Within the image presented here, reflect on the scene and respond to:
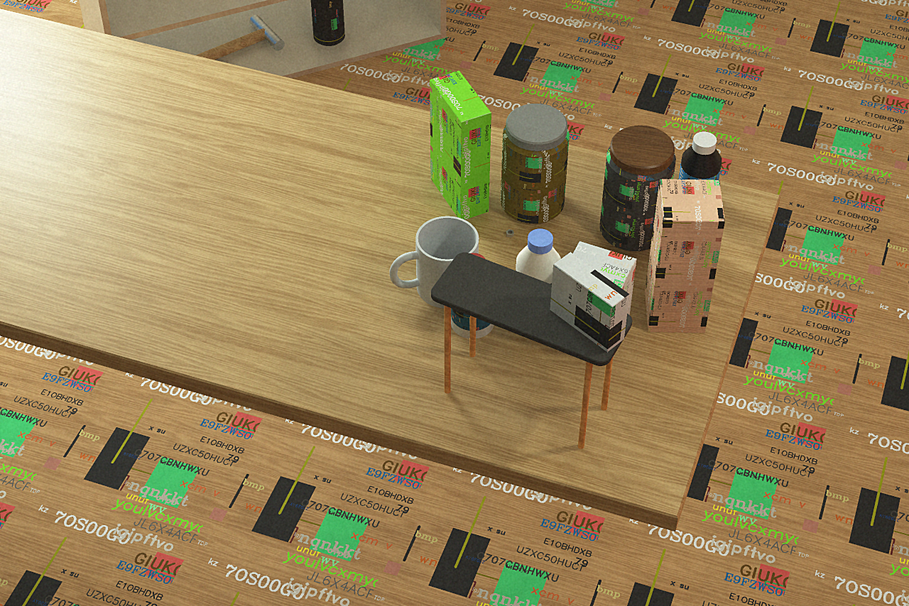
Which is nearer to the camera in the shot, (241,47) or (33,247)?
(33,247)

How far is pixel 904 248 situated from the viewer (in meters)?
3.200

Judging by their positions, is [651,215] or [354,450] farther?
[354,450]

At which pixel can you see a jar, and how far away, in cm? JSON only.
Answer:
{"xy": [634, 185], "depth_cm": 200.8}

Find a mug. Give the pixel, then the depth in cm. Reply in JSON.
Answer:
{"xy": [433, 247], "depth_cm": 205.1}

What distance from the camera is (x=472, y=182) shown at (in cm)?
209.4

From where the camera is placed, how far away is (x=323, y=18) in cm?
353.3

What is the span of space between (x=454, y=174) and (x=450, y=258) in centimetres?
11.2

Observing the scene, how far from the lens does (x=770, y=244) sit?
3206mm

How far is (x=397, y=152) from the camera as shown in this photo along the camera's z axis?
222.7cm

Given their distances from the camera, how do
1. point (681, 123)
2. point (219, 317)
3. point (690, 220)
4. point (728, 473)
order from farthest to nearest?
point (681, 123)
point (728, 473)
point (219, 317)
point (690, 220)

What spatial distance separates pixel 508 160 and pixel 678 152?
54.54 inches

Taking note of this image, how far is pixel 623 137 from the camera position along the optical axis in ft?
6.646

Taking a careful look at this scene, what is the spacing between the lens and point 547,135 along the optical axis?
203.6 centimetres

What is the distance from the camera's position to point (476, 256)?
1.861 metres

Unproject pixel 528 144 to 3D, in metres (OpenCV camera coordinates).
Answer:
(0.092, -0.199, 2.030)

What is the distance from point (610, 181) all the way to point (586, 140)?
1393mm

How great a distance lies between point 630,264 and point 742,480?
101.6 cm

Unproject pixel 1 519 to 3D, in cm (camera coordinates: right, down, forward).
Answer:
(-77.1, 36.9, 275.6)
